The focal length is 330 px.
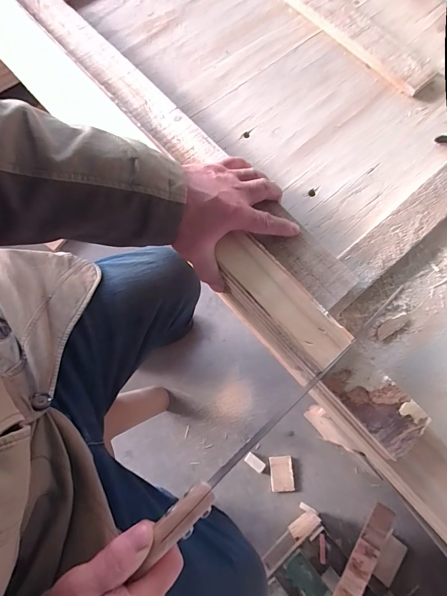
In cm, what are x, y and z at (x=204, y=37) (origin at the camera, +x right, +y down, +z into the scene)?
(-3.1, -42.0, 53.7)

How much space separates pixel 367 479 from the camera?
36.12 inches

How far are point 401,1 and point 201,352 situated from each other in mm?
873

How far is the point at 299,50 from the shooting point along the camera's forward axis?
53.8 cm

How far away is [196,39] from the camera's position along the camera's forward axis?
1.754 feet

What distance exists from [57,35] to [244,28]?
0.947 feet

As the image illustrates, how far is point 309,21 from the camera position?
1.813 ft

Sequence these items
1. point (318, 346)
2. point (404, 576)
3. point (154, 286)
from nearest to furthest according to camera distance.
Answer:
point (318, 346), point (154, 286), point (404, 576)

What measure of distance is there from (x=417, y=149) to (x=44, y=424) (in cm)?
59.7

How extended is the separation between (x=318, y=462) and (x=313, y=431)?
0.259 feet

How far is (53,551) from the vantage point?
306mm

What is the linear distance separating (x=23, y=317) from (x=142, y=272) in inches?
7.33

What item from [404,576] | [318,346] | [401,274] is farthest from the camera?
[404,576]

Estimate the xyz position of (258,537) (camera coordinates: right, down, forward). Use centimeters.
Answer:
(8.9, 61.2, 85.6)

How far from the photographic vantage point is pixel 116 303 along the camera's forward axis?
48.9 centimetres

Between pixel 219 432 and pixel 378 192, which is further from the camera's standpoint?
pixel 219 432

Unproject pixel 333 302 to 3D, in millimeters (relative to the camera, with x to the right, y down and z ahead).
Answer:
(125, 6, 382)

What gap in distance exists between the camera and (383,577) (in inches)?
32.76

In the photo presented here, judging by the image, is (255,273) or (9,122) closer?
(9,122)

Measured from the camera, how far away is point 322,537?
759mm

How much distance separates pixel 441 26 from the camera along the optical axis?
577 millimetres

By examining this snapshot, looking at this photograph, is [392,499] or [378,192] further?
[392,499]

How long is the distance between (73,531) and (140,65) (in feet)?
1.998
